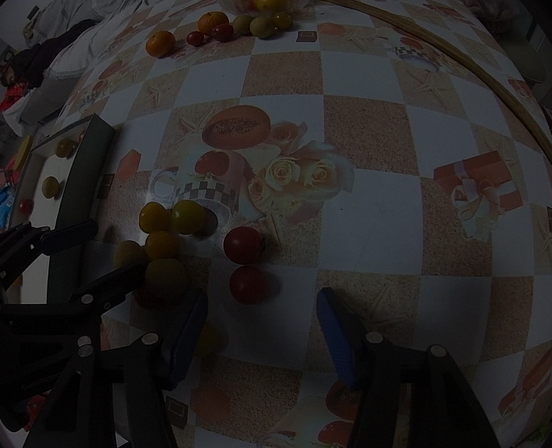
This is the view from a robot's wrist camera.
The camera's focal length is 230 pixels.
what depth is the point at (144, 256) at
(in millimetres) About 139 mm
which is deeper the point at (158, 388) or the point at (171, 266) The point at (171, 266)
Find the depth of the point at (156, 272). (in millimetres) About 124 mm
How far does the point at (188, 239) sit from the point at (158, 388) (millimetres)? About 106 mm
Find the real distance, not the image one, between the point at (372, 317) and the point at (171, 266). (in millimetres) About 122 mm
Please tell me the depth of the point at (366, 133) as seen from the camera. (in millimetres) About 144 mm
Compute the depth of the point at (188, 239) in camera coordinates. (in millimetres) About 147 mm
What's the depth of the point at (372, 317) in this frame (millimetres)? About 119 mm
